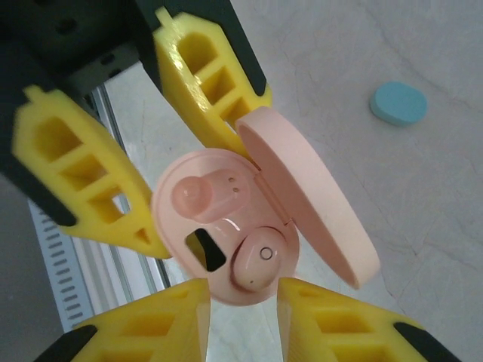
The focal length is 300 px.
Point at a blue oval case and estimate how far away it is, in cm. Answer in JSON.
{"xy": [398, 103], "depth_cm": 33.3}
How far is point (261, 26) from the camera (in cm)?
37.5
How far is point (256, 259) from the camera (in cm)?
9.6
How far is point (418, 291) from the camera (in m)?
0.333
